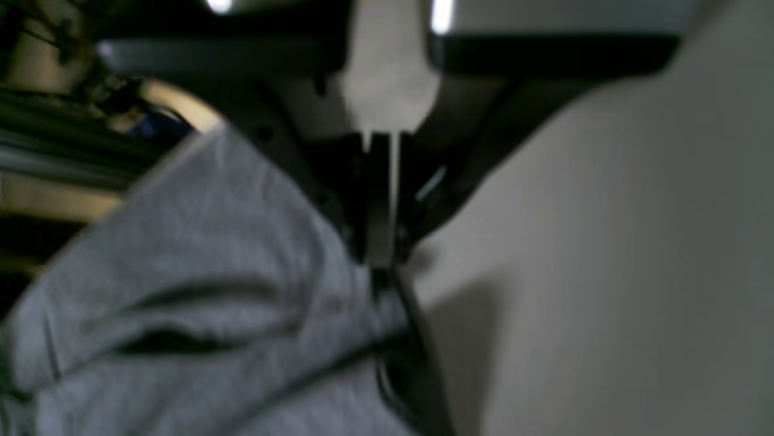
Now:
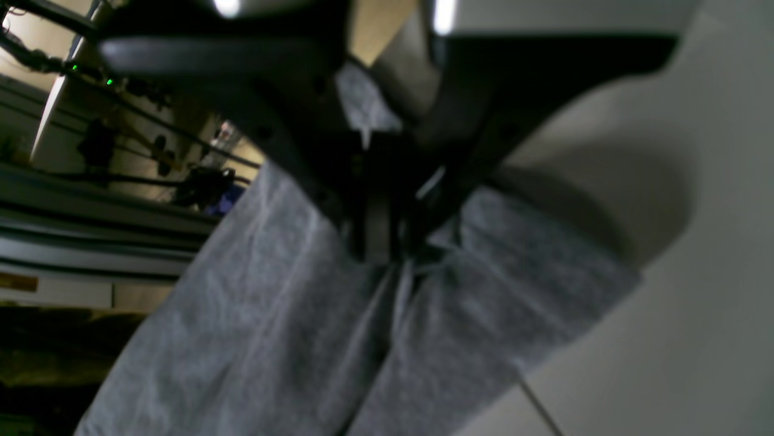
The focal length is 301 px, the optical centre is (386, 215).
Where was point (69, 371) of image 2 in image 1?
out of view
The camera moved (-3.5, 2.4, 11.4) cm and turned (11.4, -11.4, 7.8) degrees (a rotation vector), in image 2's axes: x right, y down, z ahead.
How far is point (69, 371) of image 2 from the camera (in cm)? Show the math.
In image 1: out of view, so can't triangulate
Depth by eye ≈ 72.6 cm
